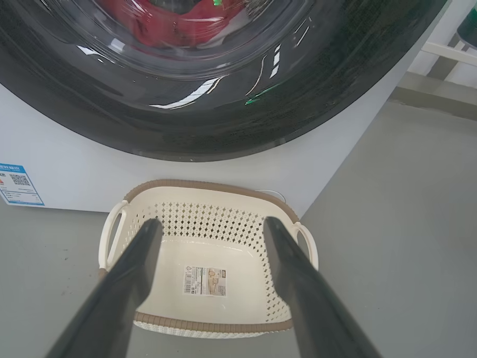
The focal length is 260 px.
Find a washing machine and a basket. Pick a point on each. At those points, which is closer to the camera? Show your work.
Washing machine: pixel (105, 95), depth ≈ 28.0 cm
Basket: pixel (210, 214), depth ≈ 47.4 cm
Depths: 28.0 < 47.4
Closer: washing machine
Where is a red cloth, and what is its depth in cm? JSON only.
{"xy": [161, 28], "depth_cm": 32.3}
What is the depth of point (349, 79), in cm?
25.7
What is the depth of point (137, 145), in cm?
32.1
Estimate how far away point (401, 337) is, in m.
0.446
